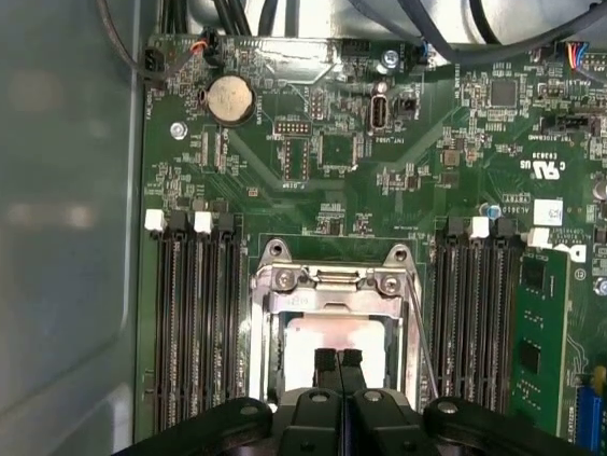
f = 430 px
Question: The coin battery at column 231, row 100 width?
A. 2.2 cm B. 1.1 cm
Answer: A. 2.2 cm

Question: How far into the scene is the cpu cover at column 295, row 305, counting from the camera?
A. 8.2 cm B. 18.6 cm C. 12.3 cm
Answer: B. 18.6 cm

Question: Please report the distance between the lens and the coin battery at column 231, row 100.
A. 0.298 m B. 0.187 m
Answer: B. 0.187 m

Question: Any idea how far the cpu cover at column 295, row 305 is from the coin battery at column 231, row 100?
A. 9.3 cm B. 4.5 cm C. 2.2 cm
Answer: A. 9.3 cm

